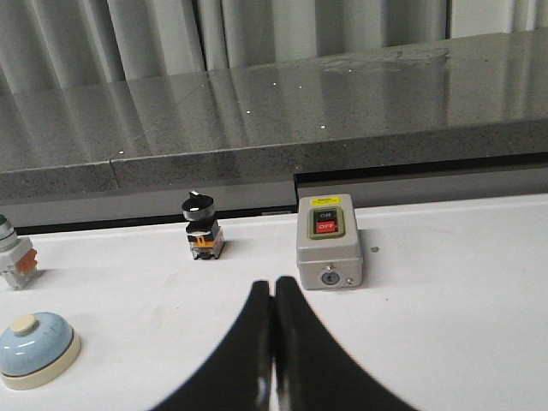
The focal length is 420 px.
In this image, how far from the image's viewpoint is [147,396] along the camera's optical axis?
1.044 feet

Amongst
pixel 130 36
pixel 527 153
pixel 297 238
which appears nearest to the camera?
pixel 297 238

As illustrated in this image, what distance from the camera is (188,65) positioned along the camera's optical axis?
1056 mm

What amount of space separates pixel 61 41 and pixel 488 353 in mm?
1149

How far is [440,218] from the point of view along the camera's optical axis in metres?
0.476

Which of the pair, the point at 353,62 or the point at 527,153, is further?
the point at 353,62

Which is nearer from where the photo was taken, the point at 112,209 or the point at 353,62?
the point at 112,209

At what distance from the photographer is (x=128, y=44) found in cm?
105.6

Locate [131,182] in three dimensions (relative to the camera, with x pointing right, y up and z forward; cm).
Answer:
(-17.4, 1.6, 52.7)

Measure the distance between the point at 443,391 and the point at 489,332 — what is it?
69 mm

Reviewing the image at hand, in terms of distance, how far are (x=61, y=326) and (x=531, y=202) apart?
0.497 metres

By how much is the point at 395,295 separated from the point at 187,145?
30.5cm

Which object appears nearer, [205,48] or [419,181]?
[419,181]

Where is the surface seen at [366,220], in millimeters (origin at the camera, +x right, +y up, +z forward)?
(112, -29, 494)

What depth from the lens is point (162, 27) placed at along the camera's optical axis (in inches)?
40.49

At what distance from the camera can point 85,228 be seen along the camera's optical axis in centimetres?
58.6

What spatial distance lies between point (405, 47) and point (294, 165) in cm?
63.3

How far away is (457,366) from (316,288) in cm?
13.3

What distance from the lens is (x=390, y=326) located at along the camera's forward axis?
13.53 inches

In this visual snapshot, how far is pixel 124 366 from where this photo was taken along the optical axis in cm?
34.8

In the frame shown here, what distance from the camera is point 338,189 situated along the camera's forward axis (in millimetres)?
521

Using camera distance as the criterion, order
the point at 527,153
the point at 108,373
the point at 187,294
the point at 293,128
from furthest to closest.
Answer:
1. the point at 293,128
2. the point at 527,153
3. the point at 187,294
4. the point at 108,373

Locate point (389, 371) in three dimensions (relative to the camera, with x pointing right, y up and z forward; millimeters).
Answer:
(85, -127, 306)
